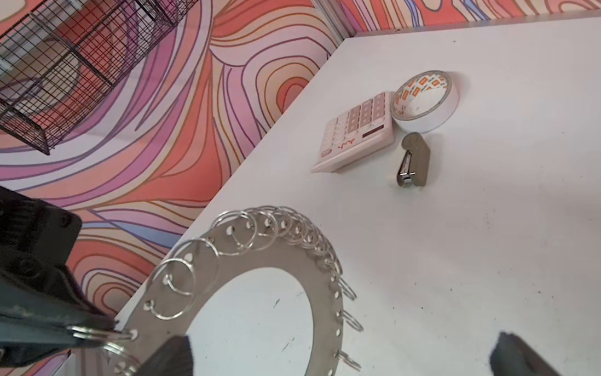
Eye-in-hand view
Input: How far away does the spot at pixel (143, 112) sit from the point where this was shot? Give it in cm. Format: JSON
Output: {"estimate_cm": 69.1}
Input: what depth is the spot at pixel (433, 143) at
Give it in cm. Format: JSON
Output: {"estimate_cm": 44.1}
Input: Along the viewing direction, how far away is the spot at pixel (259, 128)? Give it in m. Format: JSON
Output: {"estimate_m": 0.804}
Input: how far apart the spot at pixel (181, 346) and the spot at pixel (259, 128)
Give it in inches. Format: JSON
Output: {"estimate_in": 28.6}
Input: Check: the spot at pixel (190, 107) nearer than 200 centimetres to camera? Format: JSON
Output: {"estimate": true}
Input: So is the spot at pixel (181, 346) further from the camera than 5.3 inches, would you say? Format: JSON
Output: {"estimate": false}
